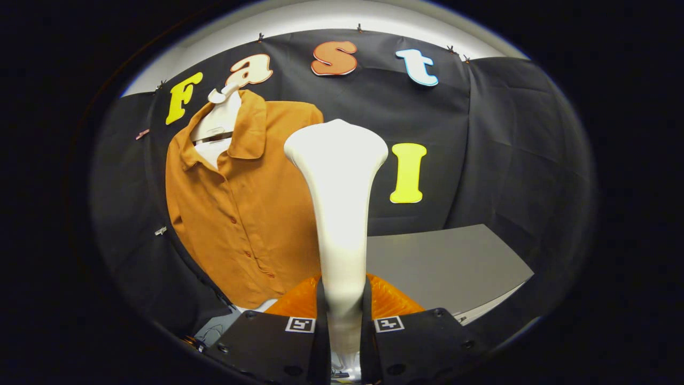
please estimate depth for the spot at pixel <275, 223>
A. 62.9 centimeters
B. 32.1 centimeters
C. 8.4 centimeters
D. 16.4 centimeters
B.
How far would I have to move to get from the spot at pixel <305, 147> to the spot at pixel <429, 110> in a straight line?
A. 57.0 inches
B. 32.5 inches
B.
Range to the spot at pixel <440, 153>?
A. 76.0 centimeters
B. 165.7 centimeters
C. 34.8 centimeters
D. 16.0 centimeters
A.
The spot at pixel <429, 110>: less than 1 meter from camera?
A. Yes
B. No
A.
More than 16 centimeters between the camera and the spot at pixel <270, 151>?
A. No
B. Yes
B.
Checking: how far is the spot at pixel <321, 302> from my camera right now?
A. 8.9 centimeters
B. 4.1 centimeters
A.
